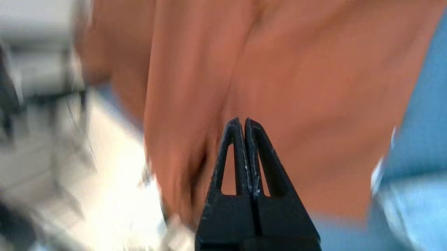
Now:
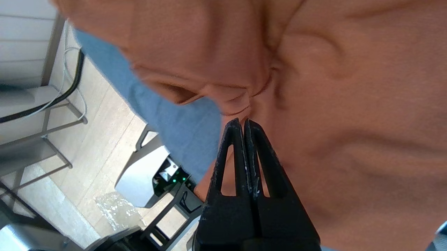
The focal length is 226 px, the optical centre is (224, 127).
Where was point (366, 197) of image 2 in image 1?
[319, 171]
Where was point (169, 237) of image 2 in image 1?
out of view
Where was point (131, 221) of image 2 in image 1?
out of view
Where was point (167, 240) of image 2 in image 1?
out of view
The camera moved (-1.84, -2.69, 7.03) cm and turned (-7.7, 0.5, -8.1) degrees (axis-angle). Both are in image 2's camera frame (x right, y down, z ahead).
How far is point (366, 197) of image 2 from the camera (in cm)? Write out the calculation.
Match in image 1: (319, 171)
Lens distortion: small
Without the rotation = (319, 171) rotated by (7.7, -0.5, 8.1) degrees = (310, 153)
Shift in x = 310 - 366 = -56 px
Pixels from centre = 310 - 224 = 86 px
Depth = (focal length × move right - pixels from centre × move ahead) / shift = (226 × (-1.84) - 86 × 7.03) / (-56) = (-415.84 - 604.58) / (-56) = -1020.42 / (-56) = 18.2 cm
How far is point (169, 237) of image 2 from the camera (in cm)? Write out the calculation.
Match in image 1: out of view, so can't triangulate
Depth by eye ≈ 81.3 cm
